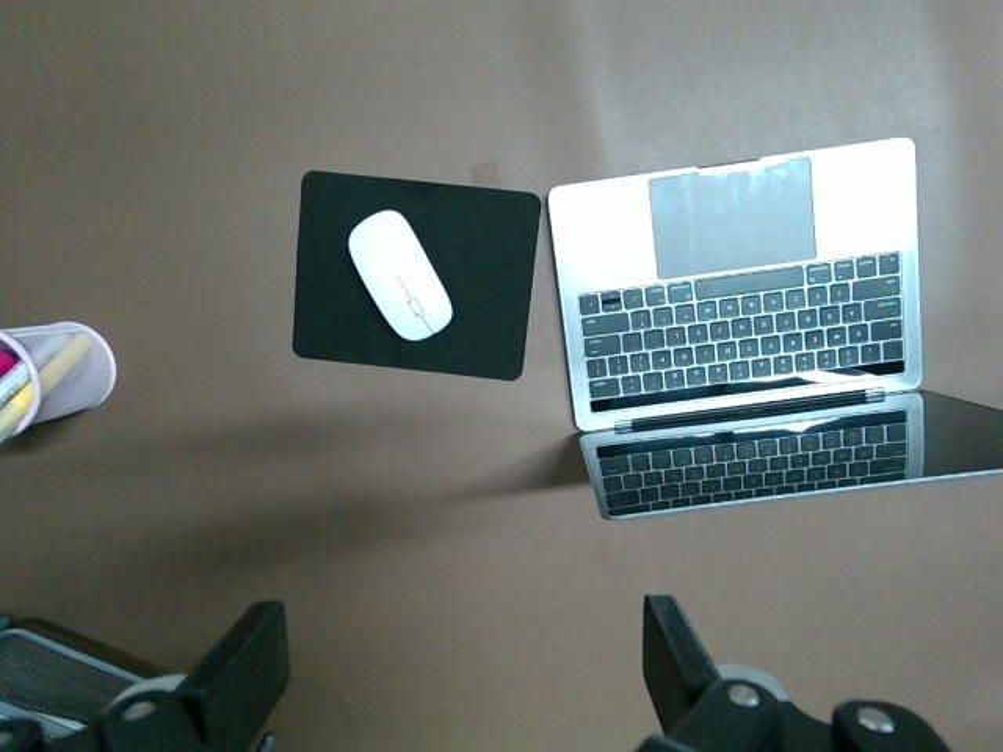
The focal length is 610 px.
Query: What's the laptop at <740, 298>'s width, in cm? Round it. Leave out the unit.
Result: 30
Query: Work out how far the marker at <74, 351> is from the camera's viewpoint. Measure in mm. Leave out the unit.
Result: 500
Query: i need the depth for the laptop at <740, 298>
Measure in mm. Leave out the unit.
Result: 512
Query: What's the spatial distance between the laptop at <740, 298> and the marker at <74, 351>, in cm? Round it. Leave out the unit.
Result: 56
